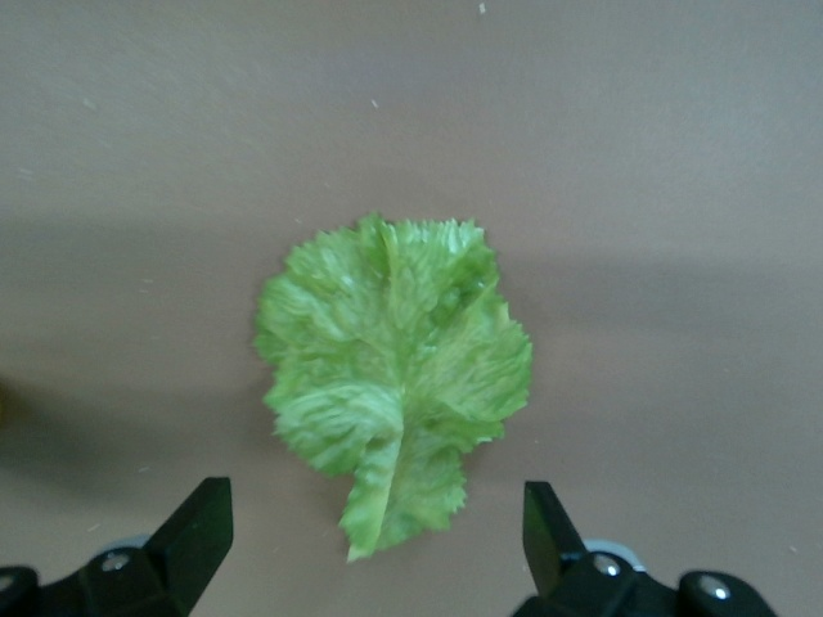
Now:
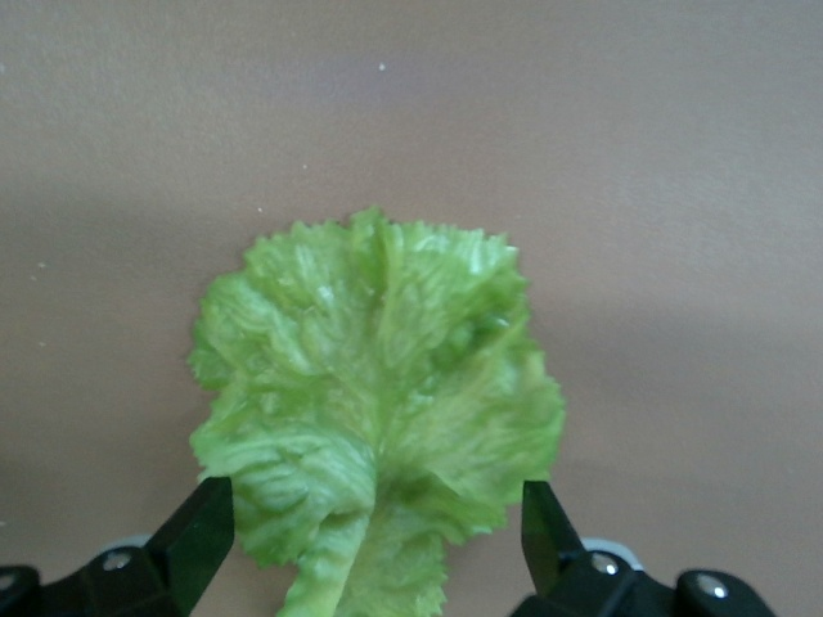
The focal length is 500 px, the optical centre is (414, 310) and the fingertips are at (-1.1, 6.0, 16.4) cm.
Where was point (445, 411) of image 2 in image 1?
[445, 355]
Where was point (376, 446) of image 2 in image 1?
[399, 388]
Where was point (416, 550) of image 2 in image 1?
[439, 461]
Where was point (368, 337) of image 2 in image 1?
[382, 308]
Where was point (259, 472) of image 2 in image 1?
[319, 413]
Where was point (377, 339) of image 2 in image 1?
[388, 309]
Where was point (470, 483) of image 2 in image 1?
[470, 405]
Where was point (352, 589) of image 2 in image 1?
[396, 496]
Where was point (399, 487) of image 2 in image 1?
[419, 416]
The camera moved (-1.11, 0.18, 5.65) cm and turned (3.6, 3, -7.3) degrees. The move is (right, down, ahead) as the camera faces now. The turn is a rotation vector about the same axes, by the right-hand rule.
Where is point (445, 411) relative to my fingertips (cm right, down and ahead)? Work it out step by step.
Same point in image 1: (445, 355)
Lens distortion: small
With the camera's turn undone = (445, 355) rotated by (-3.6, -3, 7.3) degrees = (411, 389)
Shift in x = 411 − 445 = -34 px
Pixels from centre = 411 − 414 = -3 px
Depth = (focal length × move right − pixels from centre × move ahead) ÷ shift = (500 × (-1.11) − (-3) × 5.65) ÷ (-34) = (-555 − (-16.95)) ÷ (-34) = -538.05 ÷ (-34) = 15.8 cm
Right of the camera = (x − centre x) × depth ÷ focal length = (445 − 414) × 15.8 ÷ 500 = 1.0 cm
Down from the camera = (y − centre y) × depth ÷ focal length = (411 − 310) × 15.8 ÷ 500 = 3.2 cm
From the fingertips = (right, down, depth) − fingertips = (1.0, 3.2, 15.8) − (-1.1, 6.0, 16.4) = (2.1, -2.8, -0.6) cm
Between the fingers? no
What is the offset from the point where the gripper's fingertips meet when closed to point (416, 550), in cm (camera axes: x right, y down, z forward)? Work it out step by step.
Same point in image 1: (439, 461)
Lens distortion: small
With the camera's turn undone = (439, 461) rotated by (-3.6, -3, 7.3) degrees = (391, 496)
Shift in y = 496 − 550 = -54 px
Pixels from centre = 496 − 310 = 186 px
Depth = (focal length × move down − pixels from centre × move ahead) ÷ shift = (500 × 0.18 − 186 × 5.65) ÷ (-54) = (90 − 1050.9) ÷ (-54) = -960.9 ÷ (-54) = 17.8 cm
Right of the camera = (x − centre x) × depth ÷ focal length = (416 − 414) × 17.8 ÷ 500 = 0.1 cm
Down from the camera = (y − centre y) × depth ÷ focal length = (550 − 310) × 17.8 ÷ 500 = 8.5 cm
From the fingertips = (right, down, depth) − fingertips = (0.1, 8.5, 17.8) − (-1.1, 6.0, 16.4) = (1.2, 2.5, 1.4) cm
Between the fingers? no
